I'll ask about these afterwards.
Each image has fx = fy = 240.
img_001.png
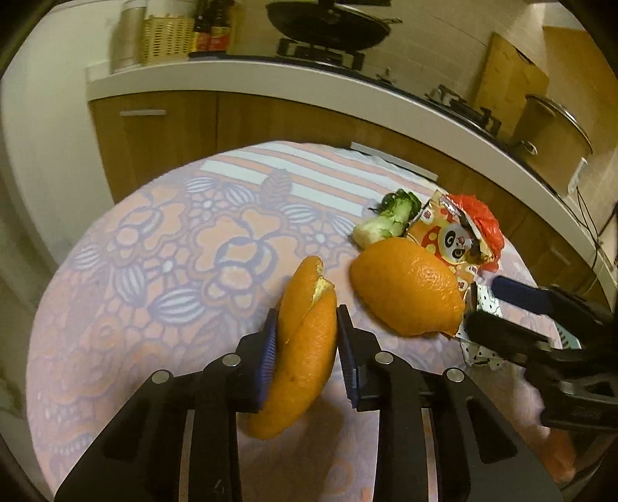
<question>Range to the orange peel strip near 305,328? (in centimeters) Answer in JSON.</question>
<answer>{"answer_cm": 10.1}</answer>
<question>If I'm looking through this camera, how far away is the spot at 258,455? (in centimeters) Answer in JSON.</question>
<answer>{"answer_cm": 8.6}</answer>
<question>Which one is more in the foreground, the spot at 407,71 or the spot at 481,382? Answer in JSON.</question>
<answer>{"answer": "spot at 481,382"}</answer>
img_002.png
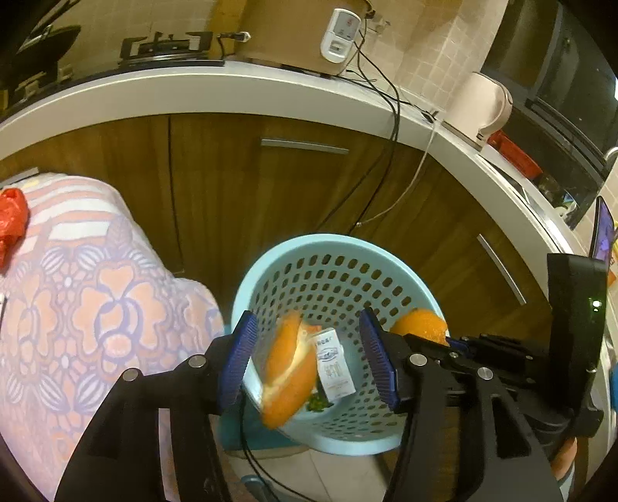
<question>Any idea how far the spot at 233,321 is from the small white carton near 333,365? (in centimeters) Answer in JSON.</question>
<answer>{"answer_cm": 25.0}</answer>
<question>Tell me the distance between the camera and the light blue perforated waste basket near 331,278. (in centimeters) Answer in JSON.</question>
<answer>{"answer_cm": 37.0}</answer>
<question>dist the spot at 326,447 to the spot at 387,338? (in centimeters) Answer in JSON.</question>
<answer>{"answer_cm": 14.0}</answer>
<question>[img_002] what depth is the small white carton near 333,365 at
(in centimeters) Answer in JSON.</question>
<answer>{"answer_cm": 38.5}</answer>
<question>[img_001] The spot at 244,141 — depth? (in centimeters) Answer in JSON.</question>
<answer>{"answer_cm": 35.4}</answer>
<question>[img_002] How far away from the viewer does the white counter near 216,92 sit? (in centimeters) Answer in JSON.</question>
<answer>{"answer_cm": 21.4}</answer>
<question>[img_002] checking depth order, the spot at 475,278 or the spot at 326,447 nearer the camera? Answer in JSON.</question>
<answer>{"answer": "spot at 326,447"}</answer>
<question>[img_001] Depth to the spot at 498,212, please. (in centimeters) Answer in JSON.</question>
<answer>{"answer_cm": 33.1}</answer>
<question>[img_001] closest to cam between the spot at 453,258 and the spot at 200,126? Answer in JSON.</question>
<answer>{"answer": "spot at 453,258"}</answer>
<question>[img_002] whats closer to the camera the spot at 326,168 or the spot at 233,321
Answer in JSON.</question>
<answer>{"answer": "spot at 233,321"}</answer>
